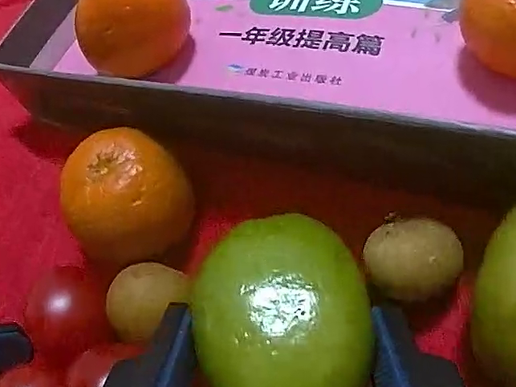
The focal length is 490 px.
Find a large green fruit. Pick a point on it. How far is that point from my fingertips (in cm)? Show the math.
Where the fingertips would meet: pixel (290, 323), depth ≈ 12.9 cm
Large green fruit: pixel (284, 337), depth ≈ 9.4 cm
Ahead = object depth - fingertip depth = 9.4 - 12.9 = -3.5 cm
Right of the fingertips ≈ -0.1 cm
Down from the fingertips ≈ -0.7 cm
Total distance = √(ahead² + right² + down²) = √((-3.5)² + (-0.1)² + (-0.7)²) = 3.6 cm
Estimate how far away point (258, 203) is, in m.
0.141
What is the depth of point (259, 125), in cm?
12.5
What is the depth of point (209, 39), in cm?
17.6
